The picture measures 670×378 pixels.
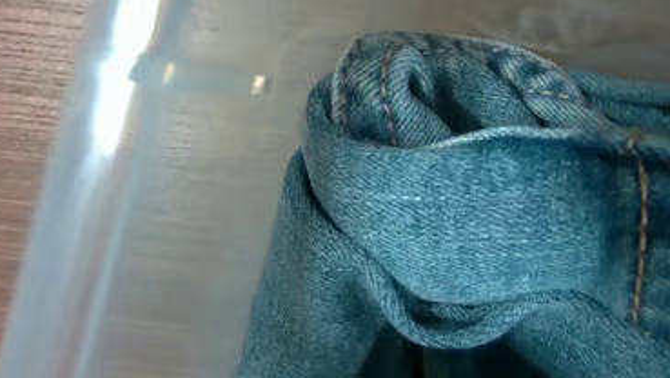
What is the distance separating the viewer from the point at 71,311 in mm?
215

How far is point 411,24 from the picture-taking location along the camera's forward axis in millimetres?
180

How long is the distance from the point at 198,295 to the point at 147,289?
0.017 metres

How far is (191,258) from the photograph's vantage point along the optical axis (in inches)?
8.03

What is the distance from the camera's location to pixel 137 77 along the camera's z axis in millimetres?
198

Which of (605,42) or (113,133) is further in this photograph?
(113,133)

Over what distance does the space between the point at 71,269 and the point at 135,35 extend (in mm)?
81

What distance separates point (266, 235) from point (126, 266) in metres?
0.048

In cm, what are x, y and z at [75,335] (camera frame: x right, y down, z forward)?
(-8.5, 4.8, 21.6)

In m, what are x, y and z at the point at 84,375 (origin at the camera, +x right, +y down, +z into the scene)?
(-0.083, 0.062, 0.218)

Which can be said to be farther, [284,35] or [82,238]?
[82,238]

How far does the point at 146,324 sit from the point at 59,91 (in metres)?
0.081

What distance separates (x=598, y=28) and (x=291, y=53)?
0.097m

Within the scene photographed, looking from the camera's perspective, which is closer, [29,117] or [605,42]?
[605,42]

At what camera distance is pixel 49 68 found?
0.204m

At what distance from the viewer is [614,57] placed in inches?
6.68

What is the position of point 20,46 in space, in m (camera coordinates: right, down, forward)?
(-0.101, -0.047, 0.205)

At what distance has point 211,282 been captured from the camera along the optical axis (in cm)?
20.4

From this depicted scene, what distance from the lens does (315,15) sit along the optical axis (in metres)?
0.186

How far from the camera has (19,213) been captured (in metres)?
0.213
